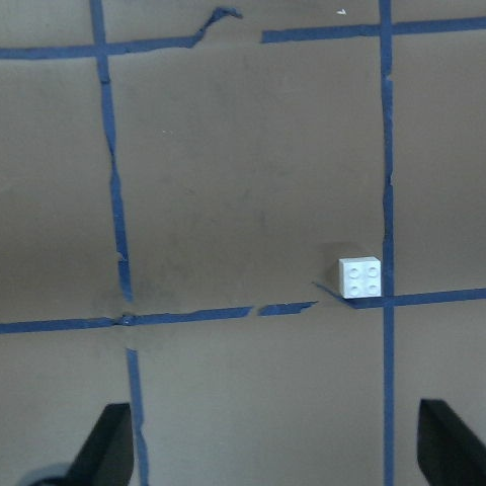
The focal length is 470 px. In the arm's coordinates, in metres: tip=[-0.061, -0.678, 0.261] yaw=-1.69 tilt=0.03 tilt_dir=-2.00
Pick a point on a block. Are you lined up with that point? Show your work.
Block: at (360, 273)
Going straight down, the gripper lands at: (243, 271)
Offset right in the picture ≈ 0.101 m
Offset up in the picture ≈ -0.001 m
Picture right, in the arm's axes = (cos(yaw), sin(yaw)) = (cos(-1.69), sin(-1.69)) = (-0.119, -0.993)
Picture up, in the arm's axes = (-sin(yaw), cos(yaw)) = (0.993, -0.119)
Move = offset right × picture right + offset up × picture up = 0.101 × (-0.119, -0.993) + (-0.001) × (0.993, -0.119) = (-0.013, -0.100) m
New position = tip + move = (-0.061, -0.678) + (-0.013, -0.100) = (-0.074, -0.778) m
Distance to move = √((-0.013)² + (-0.100)²) = 0.101 m
Lined up (within 0.02 m)? 0.101 ≥ 0.02, so no
